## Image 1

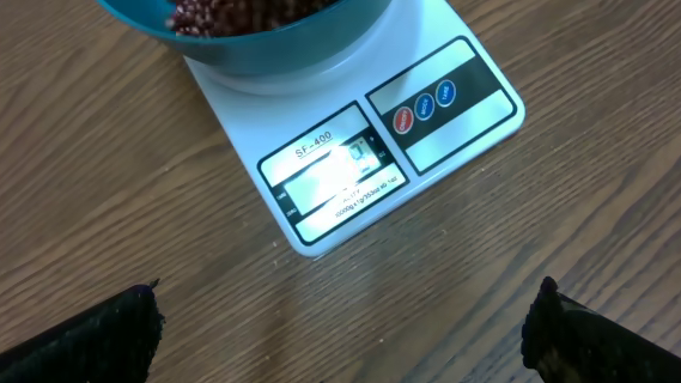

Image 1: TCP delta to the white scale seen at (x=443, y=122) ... right: 5 centimetres, then up: 0 centimetres, then forward: 14 centimetres
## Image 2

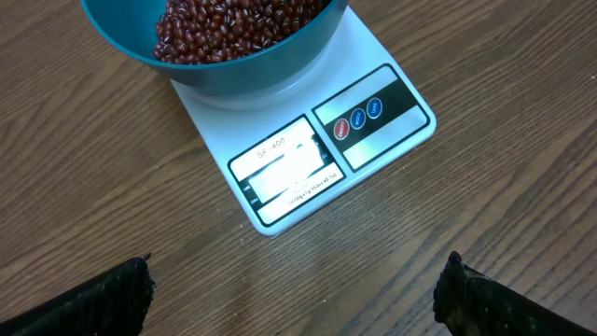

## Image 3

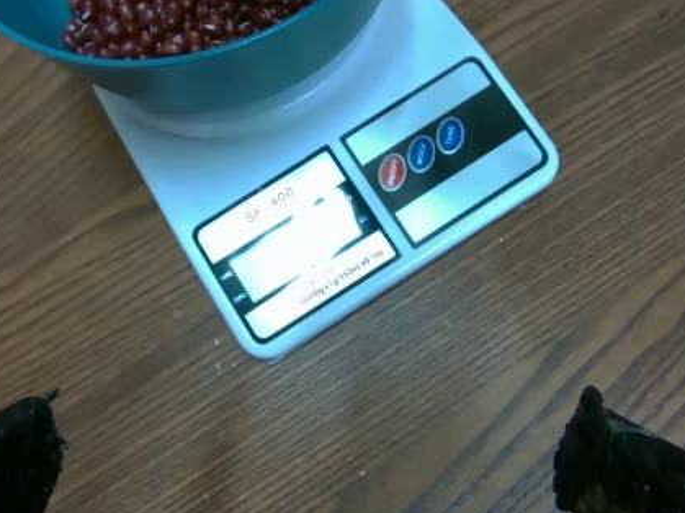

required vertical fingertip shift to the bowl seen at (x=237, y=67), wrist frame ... up: 5 centimetres
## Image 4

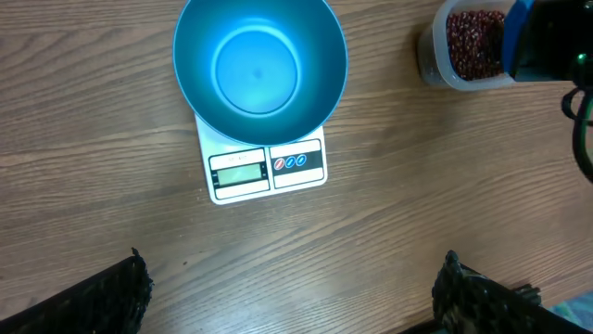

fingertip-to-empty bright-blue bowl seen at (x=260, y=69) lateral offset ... left: 4 centimetres
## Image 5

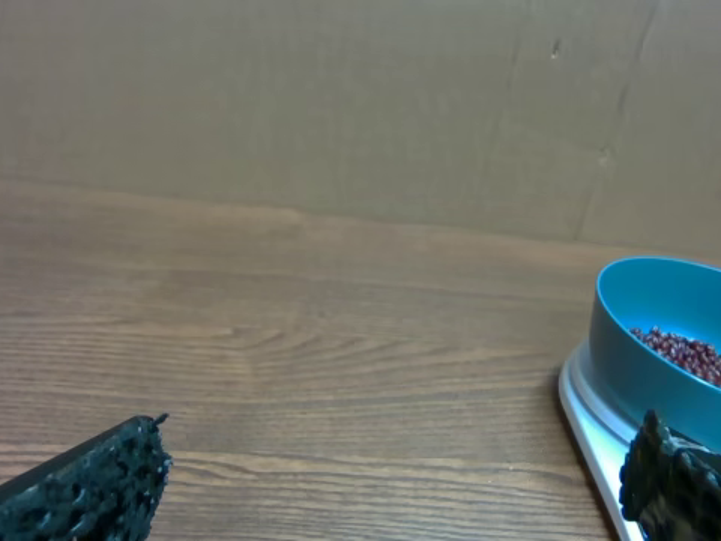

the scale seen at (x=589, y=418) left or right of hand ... right
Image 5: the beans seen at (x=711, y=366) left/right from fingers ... right: 21 centimetres
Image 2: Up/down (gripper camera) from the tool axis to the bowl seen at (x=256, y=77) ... up
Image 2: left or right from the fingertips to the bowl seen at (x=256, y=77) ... left
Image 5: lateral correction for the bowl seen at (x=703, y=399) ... right: 16 centimetres
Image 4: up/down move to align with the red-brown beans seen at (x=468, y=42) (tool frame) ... up: 5 centimetres
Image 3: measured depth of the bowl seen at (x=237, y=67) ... 16 centimetres
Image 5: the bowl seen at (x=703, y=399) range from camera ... 25 centimetres
